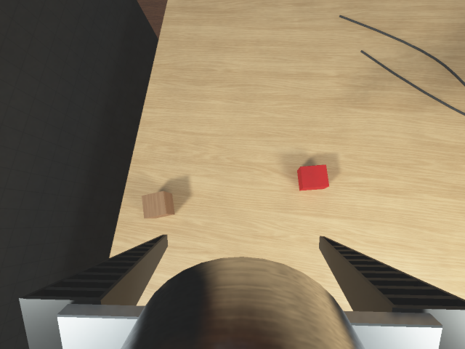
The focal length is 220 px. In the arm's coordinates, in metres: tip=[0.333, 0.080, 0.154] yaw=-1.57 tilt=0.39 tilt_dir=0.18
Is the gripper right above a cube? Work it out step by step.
Cube: pixel (158, 205)
Going straight down, the gripper lands at: (252, 228)
Error right in the picture ≈ -0.155 m
Error up in the picture ≈ 0.038 m
Picture right, in the arm's axes = (cos(yaw), sin(yaw)) = (cos(-1.57), sin(-1.57)) = (0.001, -1.000)
Picture up, in the arm's axes = (-sin(yaw), cos(yaw)) = (1.000, 0.001)
Move = error right * picture right + error up * picture up = -0.155 * (0.001, -1.000) + 0.038 * (1.000, 0.001) = (0.038, 0.155) m
Goal = tip + move = (0.333, 0.080) + (0.038, 0.155) = (0.371, 0.235) m
Length of the move = sqrt(0.038^2 + 0.155^2) = 0.160 m
Lined up (within 0.02 m)? 0.160 >= 0.02, so no
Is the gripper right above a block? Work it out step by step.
Block: pixel (312, 177)
Going straight down, the gripper lands at: (252, 228)
Error right in the picture ≈ 0.099 m
Error up in the picture ≈ 0.082 m
Picture right, in the arm's axes = (cos(yaw), sin(yaw)) = (cos(-1.57), sin(-1.57)) = (0.001, -1.000)
Picture up, in the arm's axes = (-sin(yaw), cos(yaw)) = (1.000, 0.001)
Move = error right * picture right + error up * picture up = 0.099 * (0.001, -1.000) + 0.082 * (1.000, 0.001) = (0.082, -0.099) m
Goal = tip + move = (0.333, 0.080) + (0.082, -0.099) = (0.415, -0.019) m
Length of the move = sqrt(0.082^2 + (-0.099)^2) = 0.129 m
Lined up (within 0.02 m)? 0.129 >= 0.02, so no
